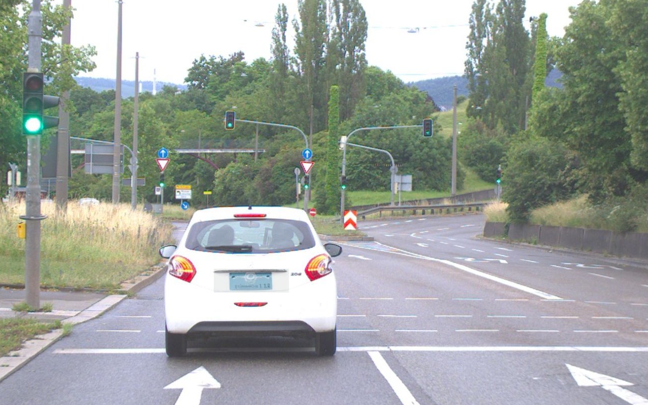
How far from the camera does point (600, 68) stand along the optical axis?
59400 millimetres

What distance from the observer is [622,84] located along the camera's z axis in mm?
60317

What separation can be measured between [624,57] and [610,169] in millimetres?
7877

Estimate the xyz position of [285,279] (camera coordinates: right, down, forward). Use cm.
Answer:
(-35, 70, 1580)

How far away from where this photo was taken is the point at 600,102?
6056cm

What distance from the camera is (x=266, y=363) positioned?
15.8 m

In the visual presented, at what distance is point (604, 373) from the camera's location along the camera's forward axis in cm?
1497

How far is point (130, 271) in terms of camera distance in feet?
99.5

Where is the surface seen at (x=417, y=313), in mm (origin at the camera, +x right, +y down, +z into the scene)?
(1229, 1441, 22652)

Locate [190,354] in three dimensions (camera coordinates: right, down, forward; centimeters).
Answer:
(-125, 141, 1608)

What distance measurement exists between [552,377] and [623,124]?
152ft

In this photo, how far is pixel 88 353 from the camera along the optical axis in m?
16.9

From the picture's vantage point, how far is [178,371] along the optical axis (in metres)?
15.3

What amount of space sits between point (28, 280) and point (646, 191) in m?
40.0

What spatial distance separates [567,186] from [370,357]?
62.9 meters

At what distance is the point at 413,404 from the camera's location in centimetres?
1256

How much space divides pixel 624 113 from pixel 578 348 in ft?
141

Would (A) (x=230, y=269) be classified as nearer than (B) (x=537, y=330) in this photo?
Yes

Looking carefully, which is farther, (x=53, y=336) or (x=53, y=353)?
(x=53, y=336)

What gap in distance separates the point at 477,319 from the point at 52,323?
5.50 meters

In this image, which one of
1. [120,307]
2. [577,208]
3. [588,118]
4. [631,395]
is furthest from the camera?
[577,208]

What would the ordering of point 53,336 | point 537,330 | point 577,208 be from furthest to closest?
point 577,208 > point 537,330 > point 53,336

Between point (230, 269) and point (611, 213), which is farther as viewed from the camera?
point (611, 213)
